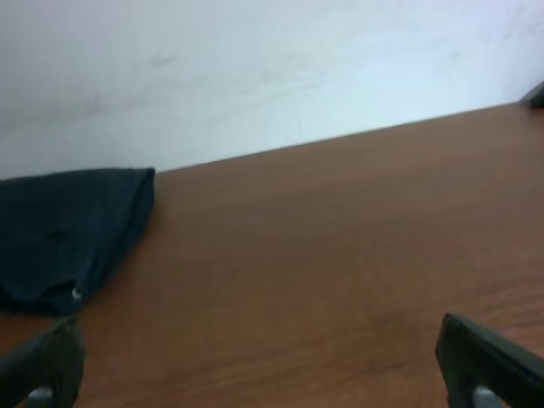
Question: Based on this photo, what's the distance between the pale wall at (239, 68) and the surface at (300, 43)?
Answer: Roughly 9.8 cm in a straight line.

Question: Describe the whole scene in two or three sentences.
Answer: A brown wood-grain surface stretches across the view, with a pale, plain wall-like area behind it. A dark, folded piece of cloth lies at the left edge. The dark tips of the gripper show in the two bottom corners, and a small dark object is cut off at the right edge.

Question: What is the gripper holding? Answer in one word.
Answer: Nothing

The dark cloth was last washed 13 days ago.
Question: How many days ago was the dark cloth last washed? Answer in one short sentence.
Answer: The dark cloth was last washed 13 days ago.

